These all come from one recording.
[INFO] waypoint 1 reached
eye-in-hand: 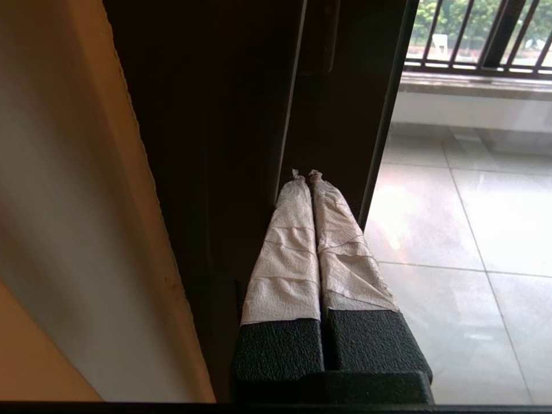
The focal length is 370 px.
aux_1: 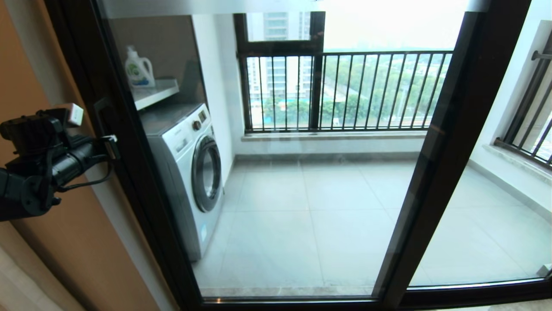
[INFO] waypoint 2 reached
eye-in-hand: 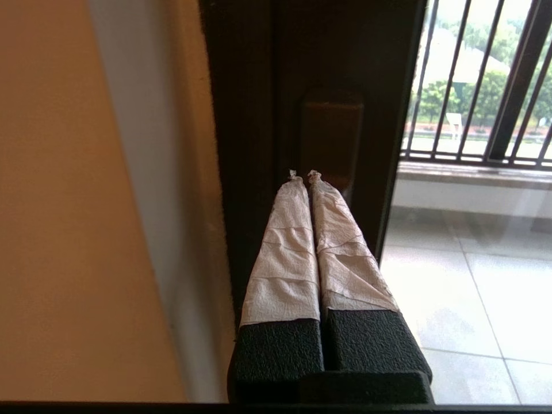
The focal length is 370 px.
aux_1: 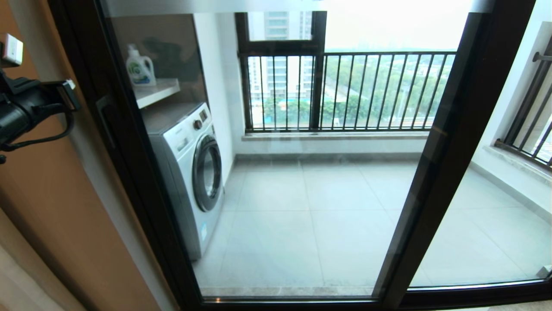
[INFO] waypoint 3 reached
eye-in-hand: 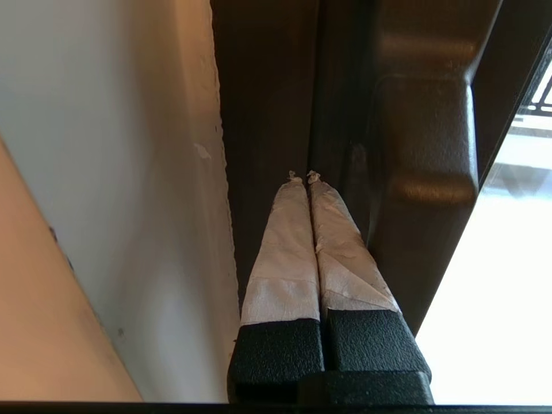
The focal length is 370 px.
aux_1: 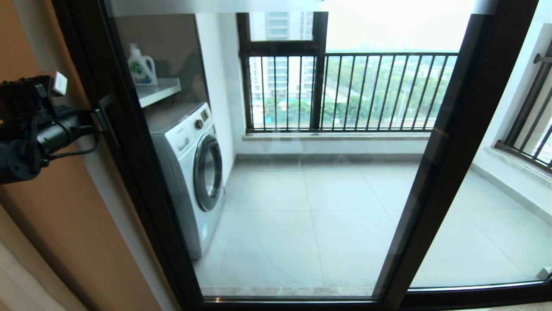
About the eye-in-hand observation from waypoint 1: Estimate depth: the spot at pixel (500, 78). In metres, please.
1.89 m

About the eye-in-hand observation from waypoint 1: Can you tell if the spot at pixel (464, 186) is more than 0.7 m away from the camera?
yes

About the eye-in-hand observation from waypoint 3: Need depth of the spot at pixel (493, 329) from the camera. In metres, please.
1.25 m

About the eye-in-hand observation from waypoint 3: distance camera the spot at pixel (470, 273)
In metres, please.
1.42 m

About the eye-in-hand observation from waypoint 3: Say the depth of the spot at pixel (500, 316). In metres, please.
1.28 m

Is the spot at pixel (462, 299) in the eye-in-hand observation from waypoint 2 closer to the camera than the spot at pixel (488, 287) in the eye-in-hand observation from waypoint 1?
no

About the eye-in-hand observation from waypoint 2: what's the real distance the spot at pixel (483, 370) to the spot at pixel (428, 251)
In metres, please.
0.63 m

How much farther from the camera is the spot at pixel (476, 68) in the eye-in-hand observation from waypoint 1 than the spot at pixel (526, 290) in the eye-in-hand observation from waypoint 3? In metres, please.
0.56 m

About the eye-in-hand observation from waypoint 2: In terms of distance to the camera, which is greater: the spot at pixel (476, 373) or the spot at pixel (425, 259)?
the spot at pixel (425, 259)

